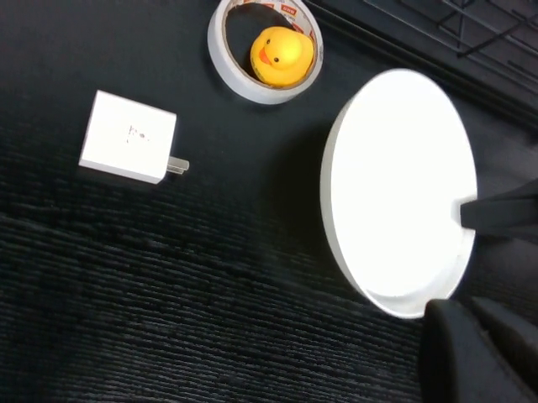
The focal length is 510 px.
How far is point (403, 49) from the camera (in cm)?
48.2
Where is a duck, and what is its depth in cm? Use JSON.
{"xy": [282, 50], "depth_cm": 39.6}
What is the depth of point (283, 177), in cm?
41.4
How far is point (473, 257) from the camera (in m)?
0.483
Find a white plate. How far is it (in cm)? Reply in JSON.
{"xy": [398, 175], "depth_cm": 43.8}
